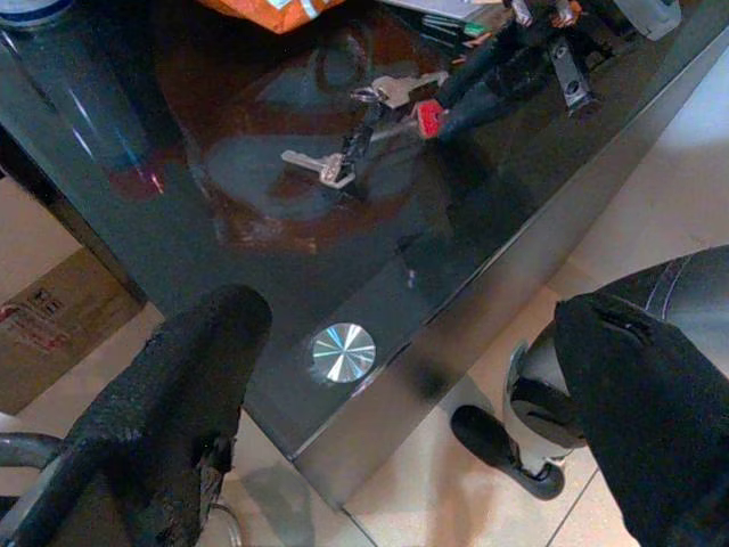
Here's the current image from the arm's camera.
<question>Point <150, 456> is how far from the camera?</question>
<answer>2.3 inches</answer>
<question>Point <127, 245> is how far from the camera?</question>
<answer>9.9 inches</answer>
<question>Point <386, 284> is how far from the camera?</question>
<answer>9.4 inches</answer>
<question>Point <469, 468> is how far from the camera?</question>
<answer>28.3 inches</answer>
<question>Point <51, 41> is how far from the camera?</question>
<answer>13.3 inches</answer>
